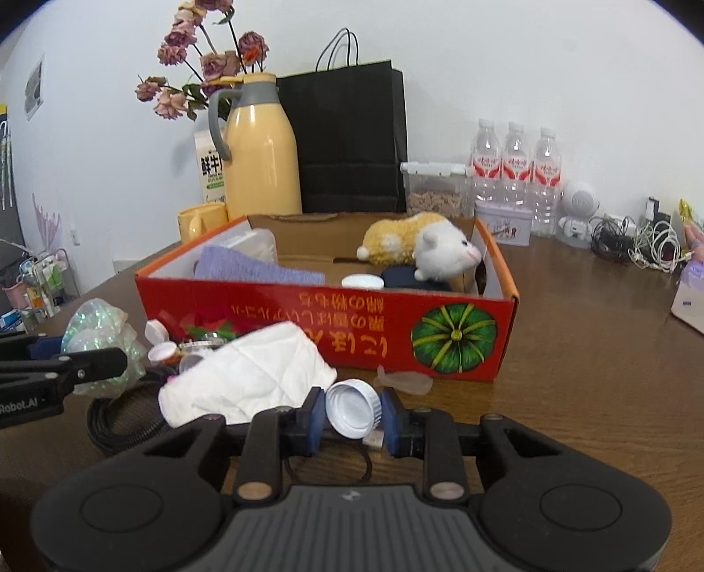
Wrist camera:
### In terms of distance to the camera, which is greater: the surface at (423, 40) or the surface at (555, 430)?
The surface at (423, 40)

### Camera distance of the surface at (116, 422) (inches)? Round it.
Approx. 8 in

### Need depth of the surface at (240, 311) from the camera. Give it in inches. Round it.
Approx. 10 in

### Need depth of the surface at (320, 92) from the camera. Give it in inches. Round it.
Approx. 20 in

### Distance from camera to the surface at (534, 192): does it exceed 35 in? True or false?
False

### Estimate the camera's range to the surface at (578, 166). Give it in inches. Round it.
Approx. 20 in

